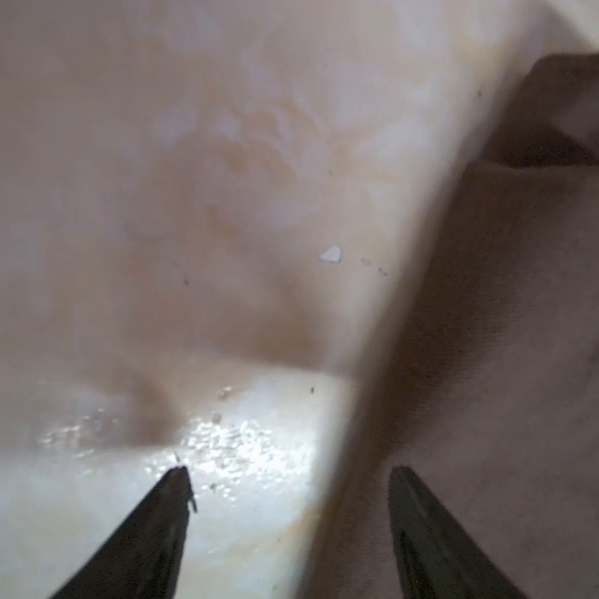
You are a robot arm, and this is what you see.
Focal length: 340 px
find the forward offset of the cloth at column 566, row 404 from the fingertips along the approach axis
Approximately 2.6 centimetres.
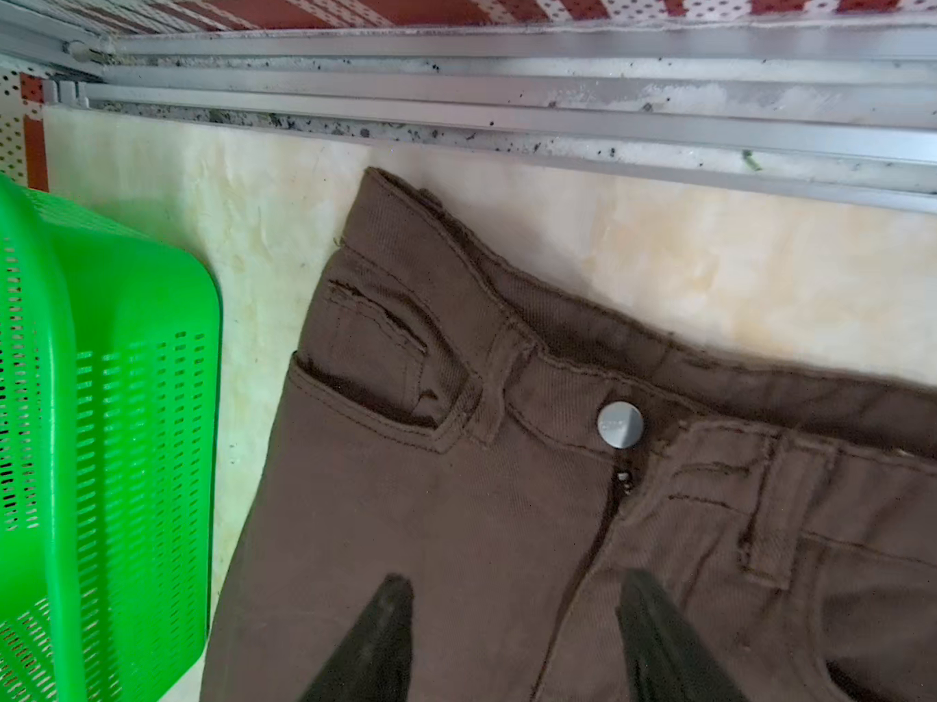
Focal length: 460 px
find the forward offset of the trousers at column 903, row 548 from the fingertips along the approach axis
Approximately 4.6 centimetres.
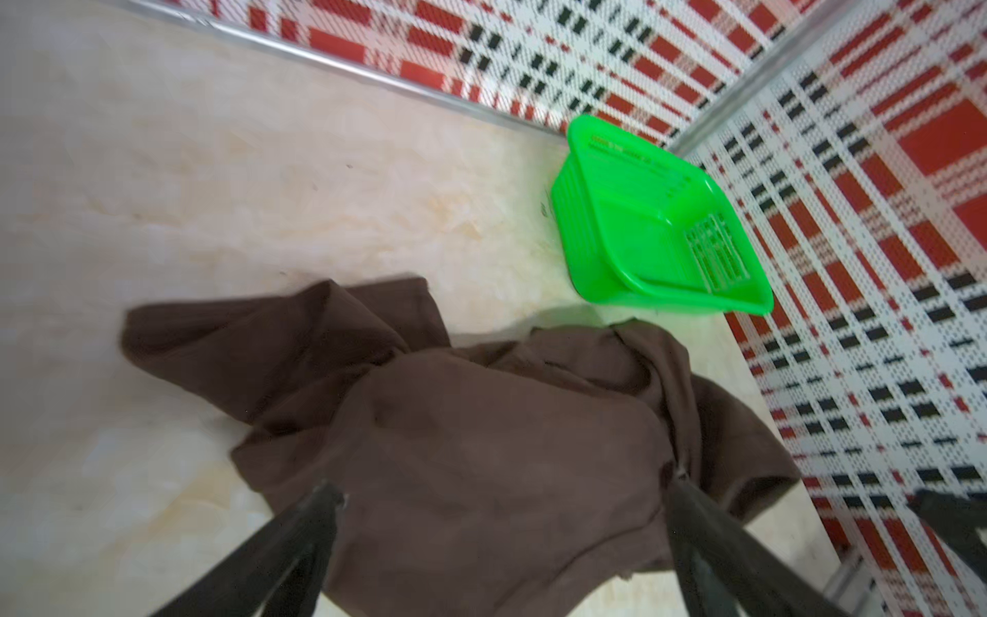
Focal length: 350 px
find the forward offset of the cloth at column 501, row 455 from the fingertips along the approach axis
Approximately 10.6 centimetres.
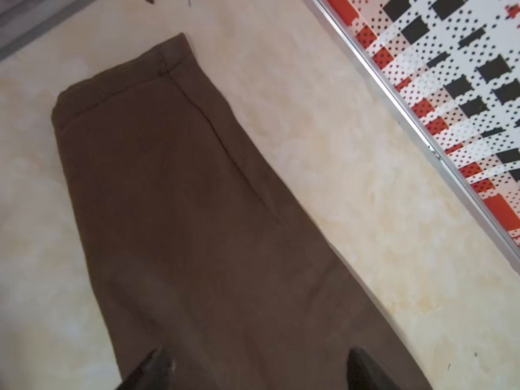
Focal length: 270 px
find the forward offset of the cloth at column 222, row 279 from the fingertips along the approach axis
Approximately 8.5 centimetres.
